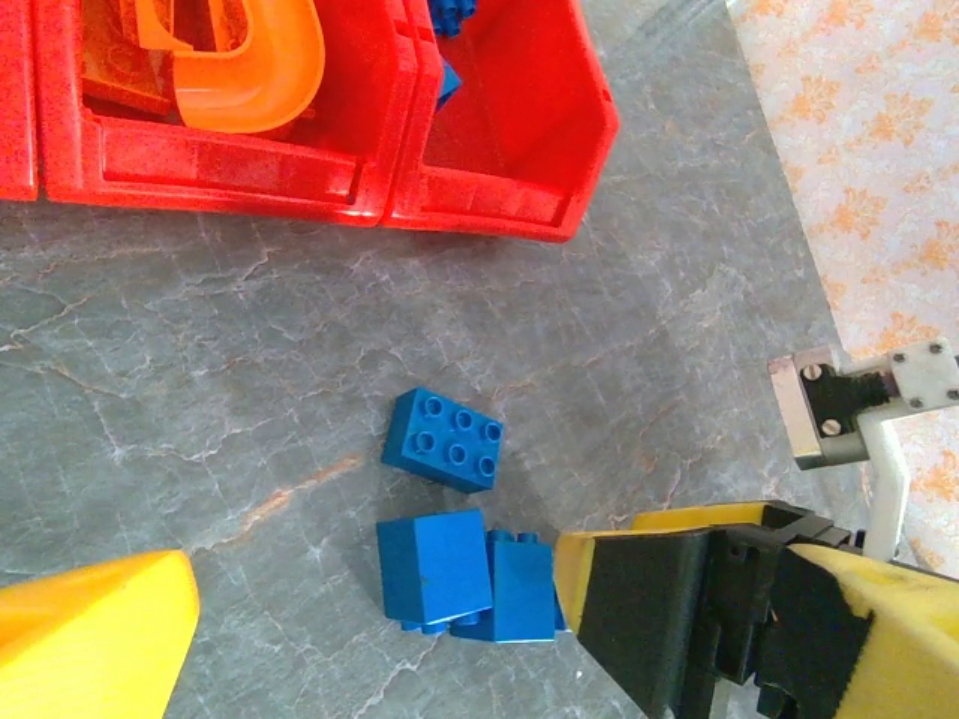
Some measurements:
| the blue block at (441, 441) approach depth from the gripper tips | 144 millimetres |
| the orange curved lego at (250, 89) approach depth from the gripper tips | 184 millimetres |
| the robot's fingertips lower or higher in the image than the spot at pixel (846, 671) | Higher |
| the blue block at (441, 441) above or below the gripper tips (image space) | Above |
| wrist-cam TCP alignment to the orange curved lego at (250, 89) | Left 91 millimetres; up 68 millimetres |
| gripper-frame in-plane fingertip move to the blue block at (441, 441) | Left 17 millimetres; down 70 millimetres |
